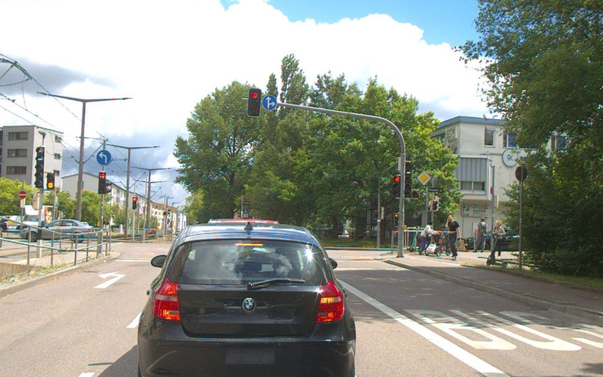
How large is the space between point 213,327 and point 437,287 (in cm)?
1253

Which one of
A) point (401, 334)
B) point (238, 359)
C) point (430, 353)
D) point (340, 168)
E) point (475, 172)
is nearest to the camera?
point (238, 359)

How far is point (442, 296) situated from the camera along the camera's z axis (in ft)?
49.1

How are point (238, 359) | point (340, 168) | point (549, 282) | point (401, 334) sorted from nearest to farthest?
point (238, 359), point (401, 334), point (549, 282), point (340, 168)

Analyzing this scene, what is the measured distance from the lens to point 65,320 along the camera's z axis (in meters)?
10.4

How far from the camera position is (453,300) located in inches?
565

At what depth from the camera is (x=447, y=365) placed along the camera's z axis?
25.5ft

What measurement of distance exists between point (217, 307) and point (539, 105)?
11.6m

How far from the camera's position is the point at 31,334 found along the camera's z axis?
9.11 metres

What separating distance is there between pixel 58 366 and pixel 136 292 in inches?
291

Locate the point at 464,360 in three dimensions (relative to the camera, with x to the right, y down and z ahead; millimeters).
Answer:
(1755, 1774, 8077)

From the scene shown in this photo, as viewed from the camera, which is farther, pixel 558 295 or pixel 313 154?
pixel 313 154

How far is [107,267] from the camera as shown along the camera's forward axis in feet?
71.9

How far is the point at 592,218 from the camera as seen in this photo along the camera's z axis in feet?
68.1

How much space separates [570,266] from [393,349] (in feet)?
45.6

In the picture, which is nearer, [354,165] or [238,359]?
[238,359]

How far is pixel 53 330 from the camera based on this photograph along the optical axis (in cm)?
939

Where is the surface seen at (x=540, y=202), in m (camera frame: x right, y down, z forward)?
(7.23, 0.42, 22.91)

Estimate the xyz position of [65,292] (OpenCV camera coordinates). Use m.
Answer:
(-4.59, 1.92, 14.12)

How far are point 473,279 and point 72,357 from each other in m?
12.6

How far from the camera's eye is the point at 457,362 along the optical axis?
313 inches

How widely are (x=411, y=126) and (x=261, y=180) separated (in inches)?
741

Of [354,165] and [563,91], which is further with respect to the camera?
[354,165]
